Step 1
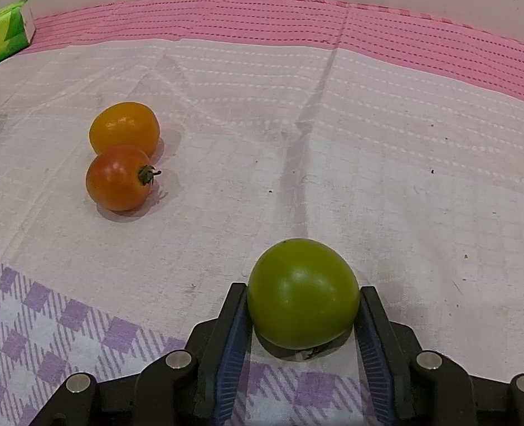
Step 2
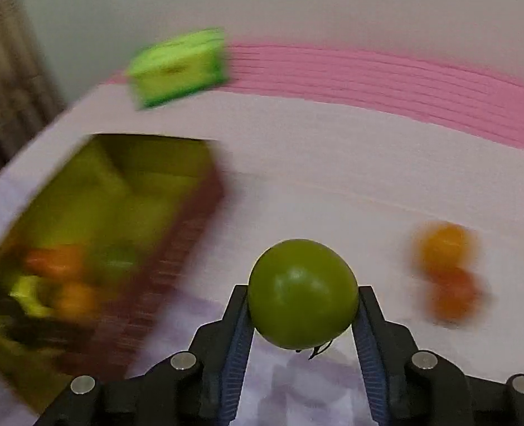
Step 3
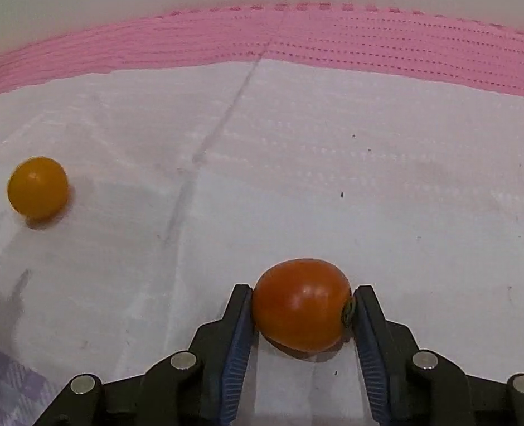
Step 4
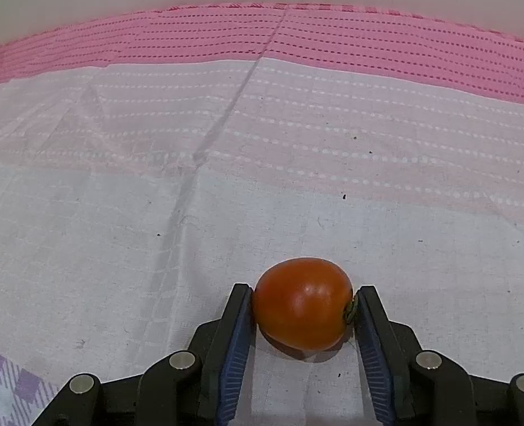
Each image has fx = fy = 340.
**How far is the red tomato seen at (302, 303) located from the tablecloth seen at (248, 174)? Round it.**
Close to 0.08 meters.

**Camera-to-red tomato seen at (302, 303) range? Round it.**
Roughly 0.10 meters.

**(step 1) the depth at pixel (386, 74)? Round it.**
I'd estimate 0.23 meters.

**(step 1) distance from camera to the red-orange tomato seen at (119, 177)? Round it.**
Depth: 0.15 meters.

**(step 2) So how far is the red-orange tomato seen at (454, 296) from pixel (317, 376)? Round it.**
They're about 0.09 meters apart.

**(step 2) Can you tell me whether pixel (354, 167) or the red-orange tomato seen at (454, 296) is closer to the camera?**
Going with the red-orange tomato seen at (454, 296).

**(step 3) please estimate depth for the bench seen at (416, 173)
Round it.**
Depth: 0.16 meters.

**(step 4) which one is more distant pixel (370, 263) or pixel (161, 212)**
Looks like pixel (161, 212).

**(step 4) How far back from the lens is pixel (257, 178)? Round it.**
The depth is 0.17 meters.

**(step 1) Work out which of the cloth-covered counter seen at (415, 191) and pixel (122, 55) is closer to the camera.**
It looks like the cloth-covered counter seen at (415, 191) is nearer.

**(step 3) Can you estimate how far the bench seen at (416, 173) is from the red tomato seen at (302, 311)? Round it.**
About 0.10 meters.

